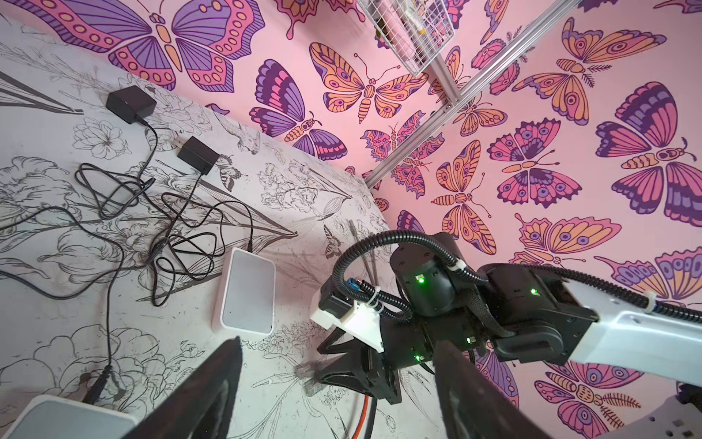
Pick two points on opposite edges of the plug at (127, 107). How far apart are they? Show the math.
Real span ≈ 5.2 cm
Opposite edges: (120, 117), (141, 89)
Span in pixels = √((141 − 120)² + (117 − 89)²) = 35 px
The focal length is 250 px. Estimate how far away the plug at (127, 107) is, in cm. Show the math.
Depth = focal length × real span ÷ span in pixels = 250 × 5.2 ÷ 35 = 37.1 cm
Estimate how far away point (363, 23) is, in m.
0.526
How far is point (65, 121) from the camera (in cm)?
29.6
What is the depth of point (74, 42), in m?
0.371
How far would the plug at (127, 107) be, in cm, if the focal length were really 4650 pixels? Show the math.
Depth = focal length × real span ÷ span in pixels = 4650 × 5.2 ÷ 35 = 690.9 cm
